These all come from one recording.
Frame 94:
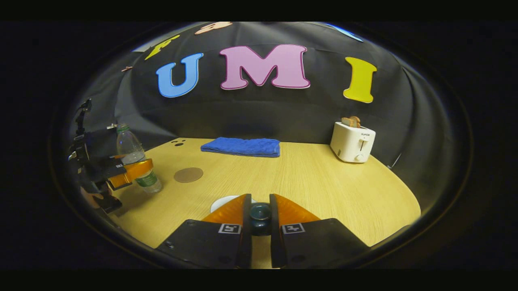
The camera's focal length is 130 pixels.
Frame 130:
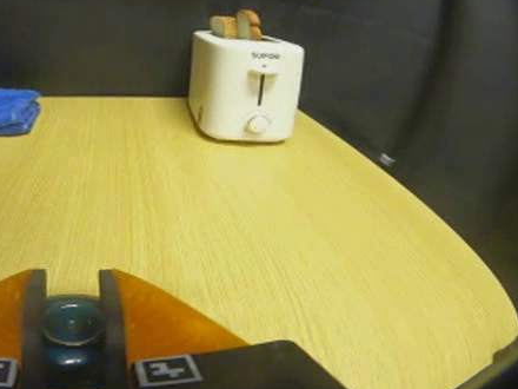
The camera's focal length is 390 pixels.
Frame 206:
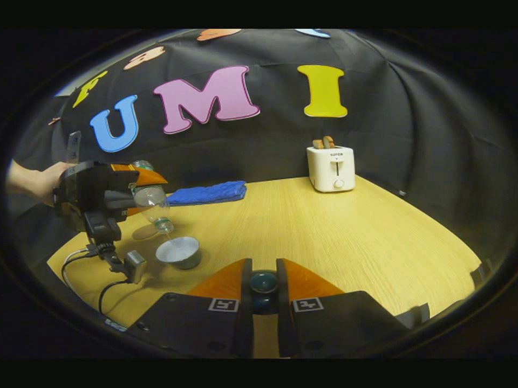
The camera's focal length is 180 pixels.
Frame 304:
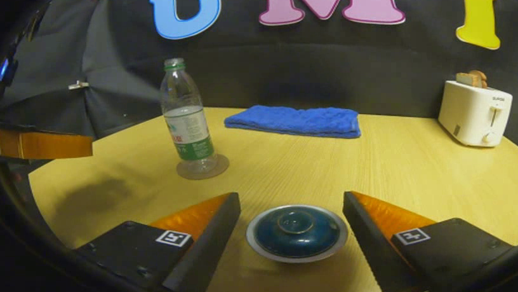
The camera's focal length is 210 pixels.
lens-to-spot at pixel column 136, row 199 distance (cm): 27.0
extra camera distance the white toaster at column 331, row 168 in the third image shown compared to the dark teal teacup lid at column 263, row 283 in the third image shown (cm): 35.6
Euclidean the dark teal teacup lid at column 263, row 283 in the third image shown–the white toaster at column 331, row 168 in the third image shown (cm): 43.9
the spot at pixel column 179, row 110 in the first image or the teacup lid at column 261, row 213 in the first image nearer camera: teacup lid at column 261, row 213 in the first image
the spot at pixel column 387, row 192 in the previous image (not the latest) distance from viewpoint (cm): 44.3
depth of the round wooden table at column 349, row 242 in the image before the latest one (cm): 27.0
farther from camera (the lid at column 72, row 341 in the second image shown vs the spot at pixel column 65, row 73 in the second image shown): spot at pixel column 65, row 73 in the second image shown
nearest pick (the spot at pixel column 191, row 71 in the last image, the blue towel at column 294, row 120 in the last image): blue towel at column 294, row 120 in the last image
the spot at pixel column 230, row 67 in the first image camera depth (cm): 46.1
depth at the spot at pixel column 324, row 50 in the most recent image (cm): 46.2
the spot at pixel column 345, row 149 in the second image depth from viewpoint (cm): 56.7
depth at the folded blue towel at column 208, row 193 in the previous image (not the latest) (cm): 60.6
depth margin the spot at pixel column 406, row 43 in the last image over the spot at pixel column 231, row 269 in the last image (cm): 18.5
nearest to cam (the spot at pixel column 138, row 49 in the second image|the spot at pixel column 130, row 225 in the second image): spot at pixel column 130, row 225 in the second image
